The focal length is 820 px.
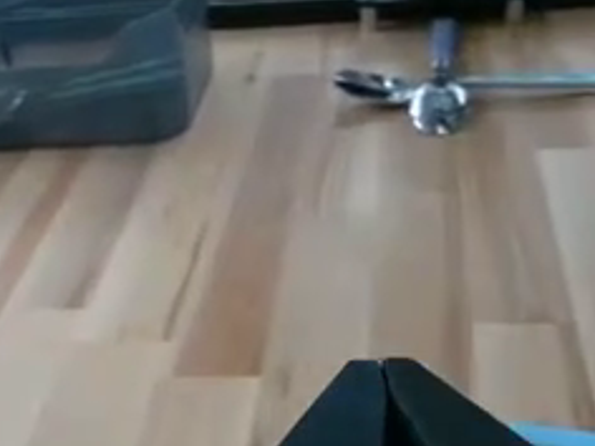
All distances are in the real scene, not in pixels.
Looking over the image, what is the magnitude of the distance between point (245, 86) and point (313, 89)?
49 mm

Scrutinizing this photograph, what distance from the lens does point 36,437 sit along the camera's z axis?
0.328 meters

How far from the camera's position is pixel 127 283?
404 millimetres

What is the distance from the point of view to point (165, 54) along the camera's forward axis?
49.5cm

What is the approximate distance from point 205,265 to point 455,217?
129 millimetres

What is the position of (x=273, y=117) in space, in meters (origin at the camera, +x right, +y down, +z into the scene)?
(-0.015, -0.068, 0.530)

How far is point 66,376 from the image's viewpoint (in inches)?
13.94

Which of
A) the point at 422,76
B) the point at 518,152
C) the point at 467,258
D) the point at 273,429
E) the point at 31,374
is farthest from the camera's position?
the point at 422,76

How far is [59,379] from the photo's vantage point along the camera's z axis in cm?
35.3

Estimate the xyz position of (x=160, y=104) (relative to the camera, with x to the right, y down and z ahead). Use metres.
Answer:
(-0.084, -0.072, 0.506)

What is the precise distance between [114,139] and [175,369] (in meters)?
0.213

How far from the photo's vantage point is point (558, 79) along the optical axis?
51.1 centimetres

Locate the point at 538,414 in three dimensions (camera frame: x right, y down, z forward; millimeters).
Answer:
(92, 73, 307)

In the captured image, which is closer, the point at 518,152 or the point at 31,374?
the point at 31,374

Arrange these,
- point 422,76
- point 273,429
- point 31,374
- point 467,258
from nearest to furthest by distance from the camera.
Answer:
1. point 273,429
2. point 31,374
3. point 467,258
4. point 422,76

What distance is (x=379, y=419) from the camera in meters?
0.084

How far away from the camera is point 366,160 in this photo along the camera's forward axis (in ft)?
1.550

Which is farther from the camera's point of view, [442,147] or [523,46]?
[523,46]

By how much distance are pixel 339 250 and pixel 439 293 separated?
0.193 feet

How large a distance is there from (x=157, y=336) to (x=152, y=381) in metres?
0.028

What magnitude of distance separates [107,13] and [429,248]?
1.182ft

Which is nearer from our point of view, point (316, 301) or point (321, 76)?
point (316, 301)

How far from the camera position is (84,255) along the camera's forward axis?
1.405 feet
